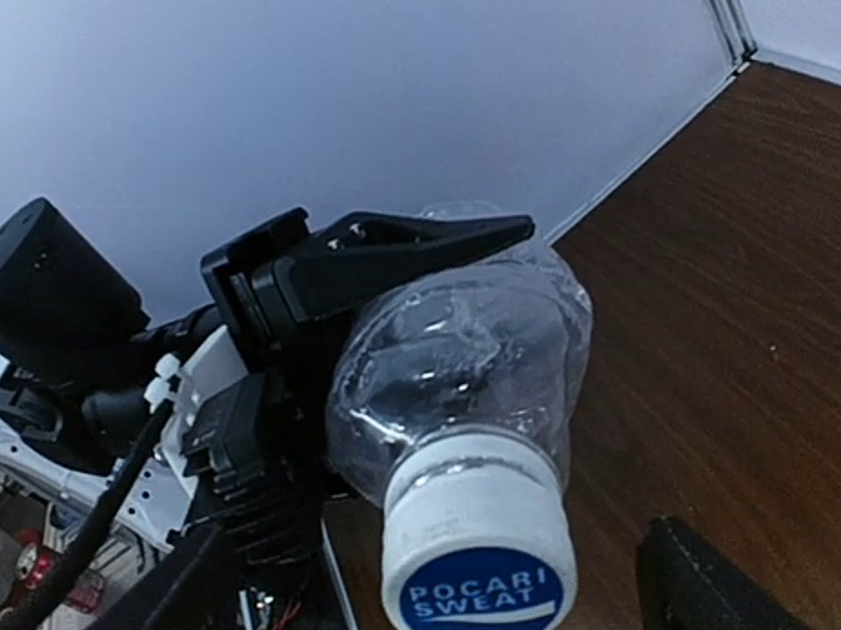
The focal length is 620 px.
1. Were both items moved onto the same ray from the camera without changing their distances, which would be the occluder, the bottle at (463, 365) or the cap at (479, 552)?
the cap
2. Suppose you tipped the photo onto its side so its top edge faced right. Which of the cap at (479, 552) or the bottle at (463, 365) would sit nearer the right edge?
the bottle
3. Which of the bottle at (463, 365) or the cap at (479, 552) would a wiper moving upward from the image's bottom border reach sooner?
the cap
